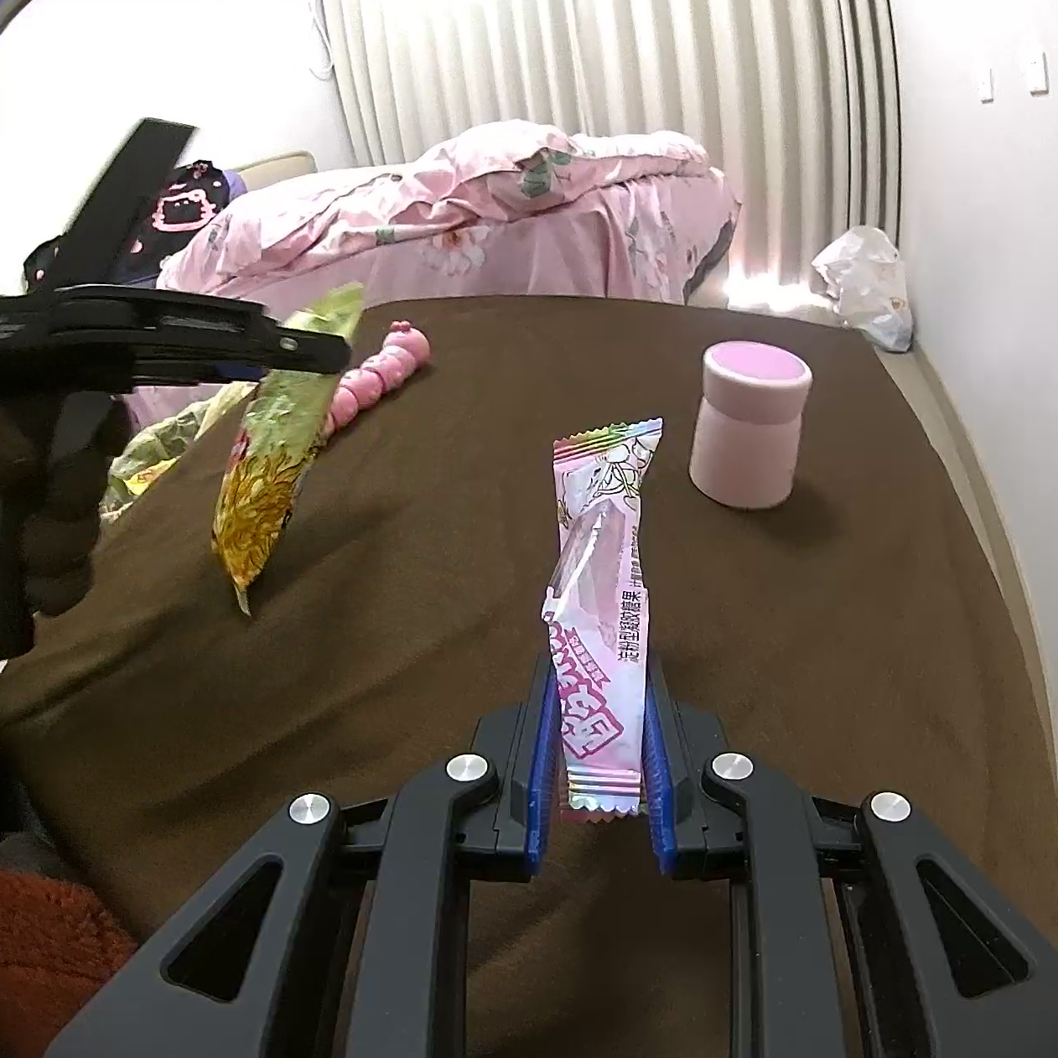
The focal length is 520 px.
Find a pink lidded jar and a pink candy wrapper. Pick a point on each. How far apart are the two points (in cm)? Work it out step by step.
Pink lidded jar: pixel (751, 426), depth ≈ 21.4 cm
Pink candy wrapper: pixel (600, 614), depth ≈ 10.9 cm
Offset across the image ≈ 9.2 cm
Depth offset = 21.4 - 10.9 = 10.5 cm
Straight-line distance = √(offset across the image² + depth offset²) = √(9.2² + 10.5²) = 14.0 cm
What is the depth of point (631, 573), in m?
0.115
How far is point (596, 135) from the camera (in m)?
1.789
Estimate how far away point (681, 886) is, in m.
0.118
